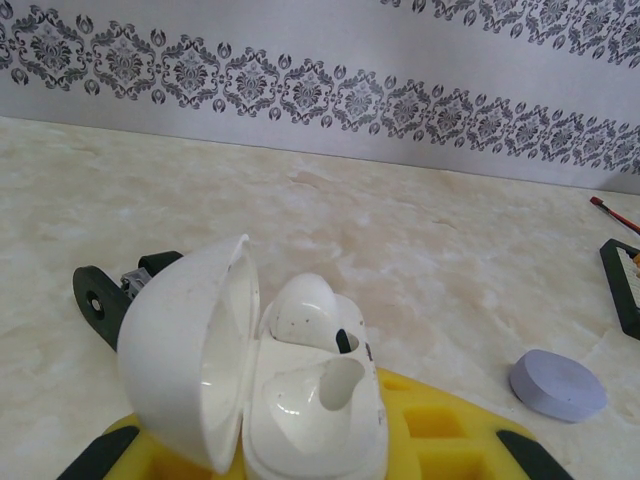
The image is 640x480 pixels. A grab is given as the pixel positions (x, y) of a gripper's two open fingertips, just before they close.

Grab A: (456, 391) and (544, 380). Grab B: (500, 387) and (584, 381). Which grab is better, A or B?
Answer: B

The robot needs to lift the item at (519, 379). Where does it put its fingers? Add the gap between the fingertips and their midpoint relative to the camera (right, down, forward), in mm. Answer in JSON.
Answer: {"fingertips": [[538, 347], [566, 446]], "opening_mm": 78, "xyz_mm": [172, 108, 282]}

